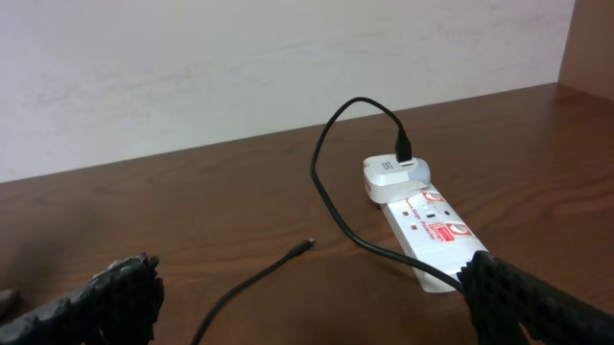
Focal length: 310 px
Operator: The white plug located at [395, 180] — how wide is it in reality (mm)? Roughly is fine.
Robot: 69
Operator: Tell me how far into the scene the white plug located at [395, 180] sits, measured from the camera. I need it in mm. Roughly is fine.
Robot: 330
